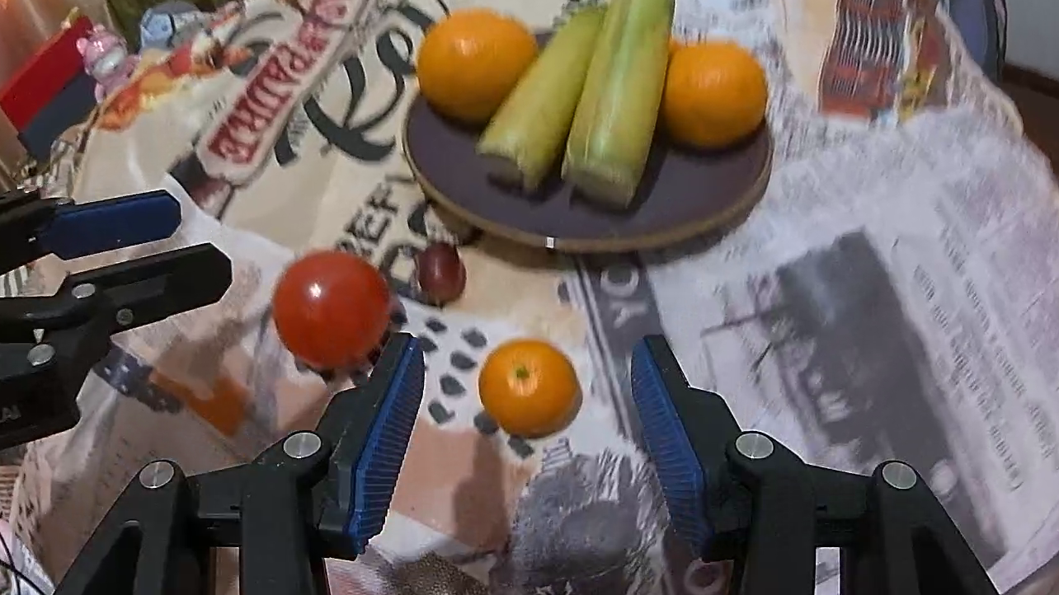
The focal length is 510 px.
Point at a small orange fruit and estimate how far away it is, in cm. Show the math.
Pixel: (472, 59)
Opposite edges: (434, 108), (503, 16)
Size in pixels = sqrt((503 - 434)^2 + (108 - 16)^2) = 115 px
Physical size: about 6.1 cm
Depth = focal length * physical size / size in pixels = 510 * 6.1 / 115 = 27.1 cm
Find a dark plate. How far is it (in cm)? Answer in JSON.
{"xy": [692, 194], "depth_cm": 22.7}
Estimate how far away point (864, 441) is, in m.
0.151
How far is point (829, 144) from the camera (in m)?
0.241
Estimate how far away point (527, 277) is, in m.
0.217
